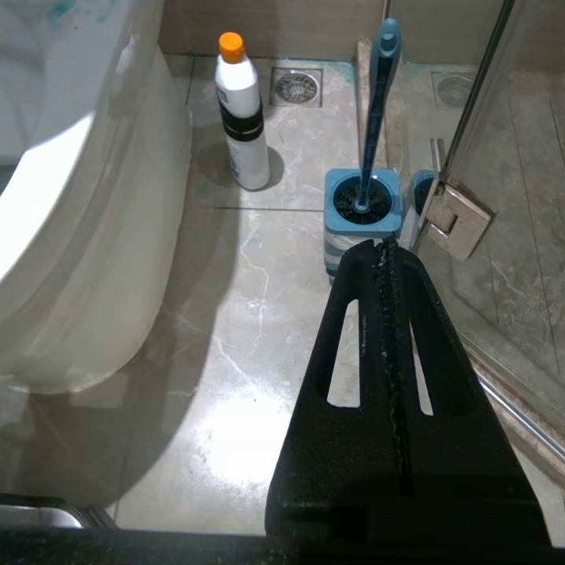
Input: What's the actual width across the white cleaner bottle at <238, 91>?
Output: 5.5 cm
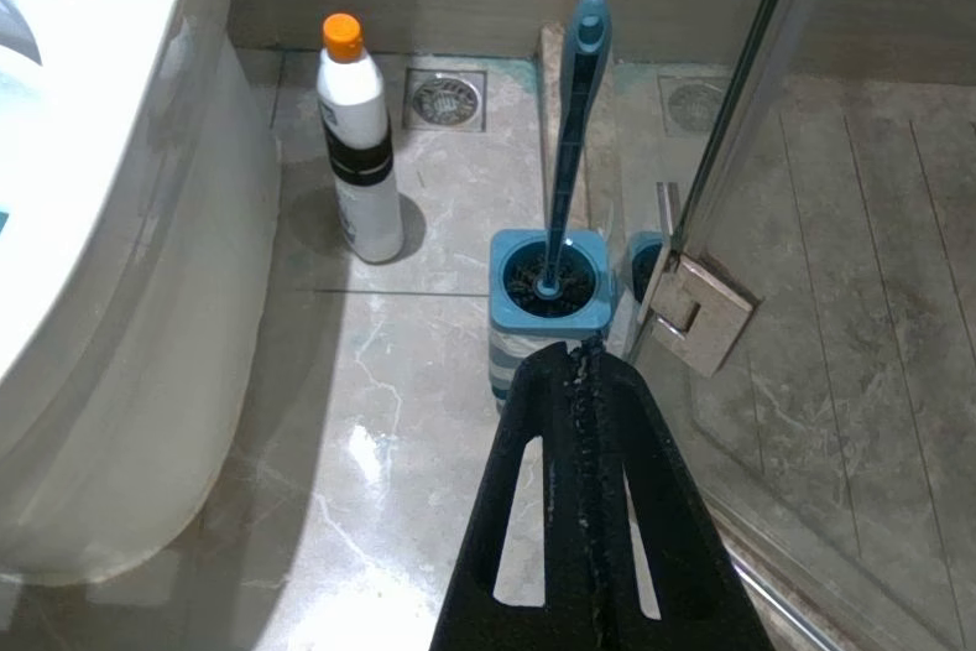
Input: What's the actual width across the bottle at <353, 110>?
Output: 5.5 cm
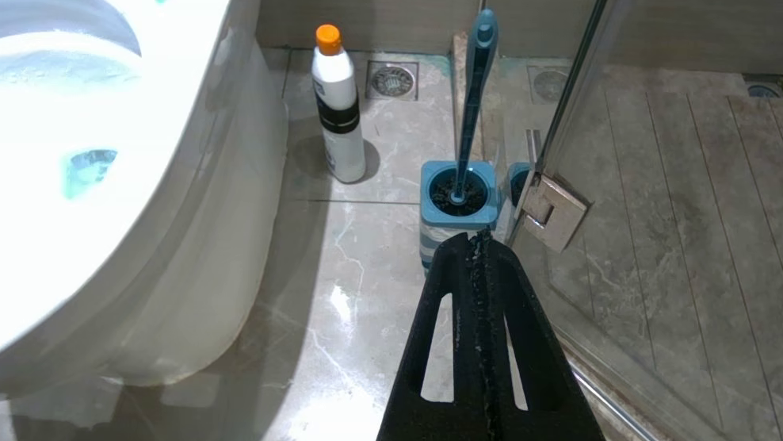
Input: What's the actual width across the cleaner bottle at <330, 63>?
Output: 5.4 cm
